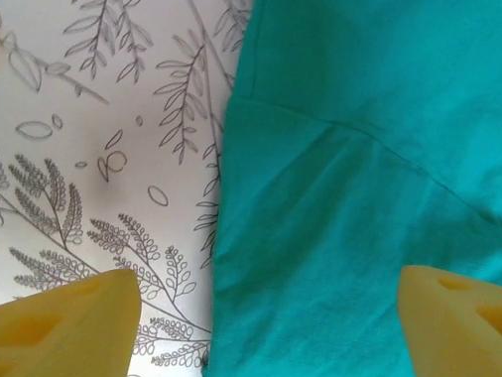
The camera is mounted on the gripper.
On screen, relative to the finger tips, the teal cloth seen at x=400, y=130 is higher.
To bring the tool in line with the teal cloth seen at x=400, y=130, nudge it right.
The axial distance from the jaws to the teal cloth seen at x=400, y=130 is 6 cm.
